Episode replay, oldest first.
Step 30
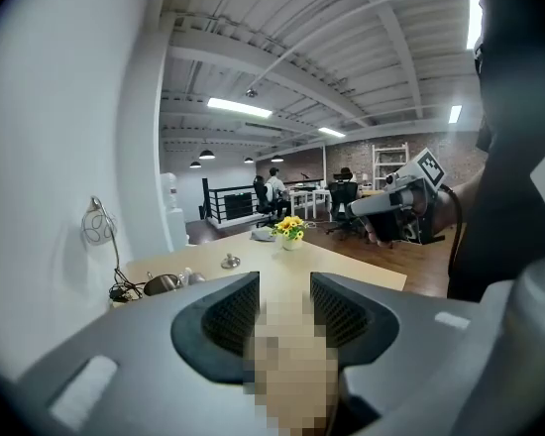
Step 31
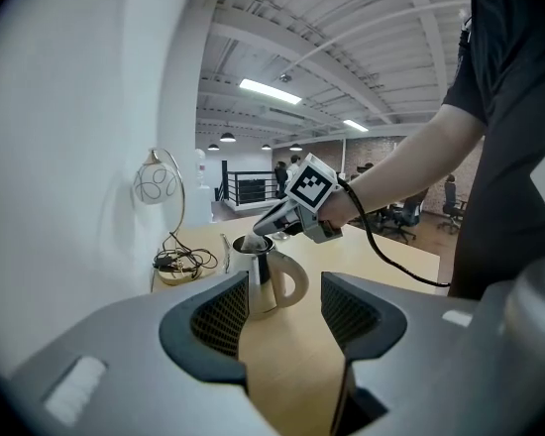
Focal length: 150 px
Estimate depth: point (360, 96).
around 2.11 meters
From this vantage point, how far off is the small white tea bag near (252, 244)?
around 0.35 meters
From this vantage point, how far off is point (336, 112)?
around 3.72 meters
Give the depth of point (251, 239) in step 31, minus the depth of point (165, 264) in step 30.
-0.36 meters
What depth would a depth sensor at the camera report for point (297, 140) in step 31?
around 5.09 meters
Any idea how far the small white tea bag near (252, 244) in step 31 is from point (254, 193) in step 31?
around 3.93 meters
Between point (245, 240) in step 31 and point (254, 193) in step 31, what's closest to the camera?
point (245, 240) in step 31
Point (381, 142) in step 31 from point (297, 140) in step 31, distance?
around 2.92 meters
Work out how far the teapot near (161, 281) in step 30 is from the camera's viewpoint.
around 0.33 meters
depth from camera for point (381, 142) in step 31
around 3.70 meters
